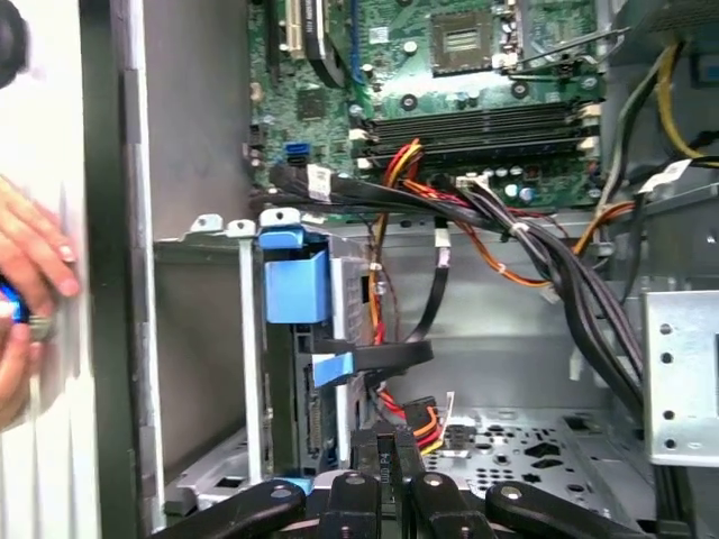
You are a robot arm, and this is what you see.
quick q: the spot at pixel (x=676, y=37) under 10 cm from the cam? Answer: no
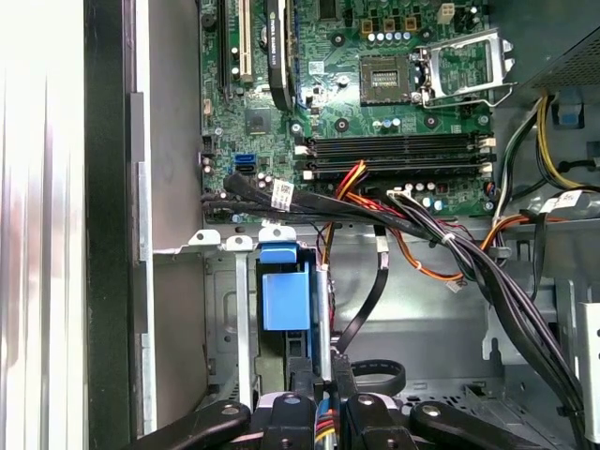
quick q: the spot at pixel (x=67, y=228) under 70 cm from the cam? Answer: yes
